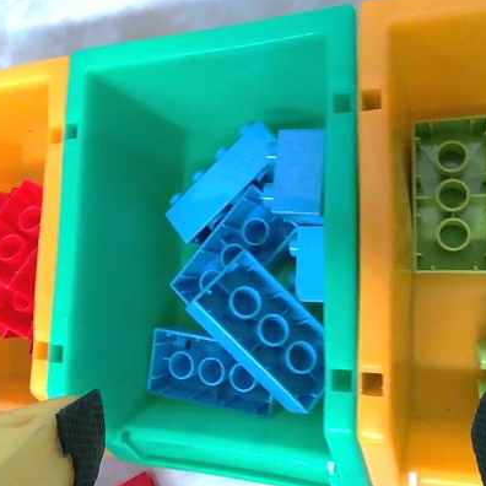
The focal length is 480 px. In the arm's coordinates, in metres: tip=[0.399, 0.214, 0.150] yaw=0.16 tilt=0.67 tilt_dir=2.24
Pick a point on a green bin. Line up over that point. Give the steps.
Green bin: at (112, 184)
Going straight down, the gripper lands at: (354, 374)
Error right in the image ≈ -0.110 m
Error up in the image ≈ 0.072 m
Image right, in the arm's axes = (cos(yaw), sin(yaw)) = (cos(0.16), sin(0.16)) = (0.987, 0.159)
Image up, in the arm's axes = (-sin(yaw), cos(yaw)) = (-0.159, 0.987)
Move = error right × image right + error up × image up = -0.110 × (0.987, 0.159) + 0.072 × (-0.159, 0.987) = (-0.120, 0.054) m
New position = tip + move = (0.399, 0.214) + (-0.120, 0.054) = (0.279, 0.268) m
Distance to move = √((-0.120)² + 0.054²) = 0.132 m
Lined up before moving (within 0.02 m)? 0.132 ≥ 0.02, so no
